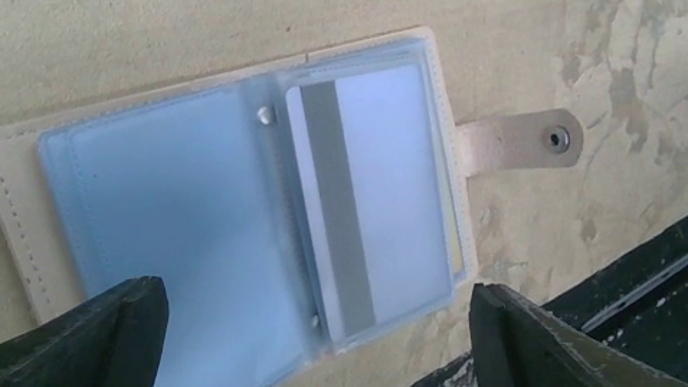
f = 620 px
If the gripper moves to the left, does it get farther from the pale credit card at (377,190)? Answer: Yes.
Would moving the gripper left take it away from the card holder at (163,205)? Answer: No.
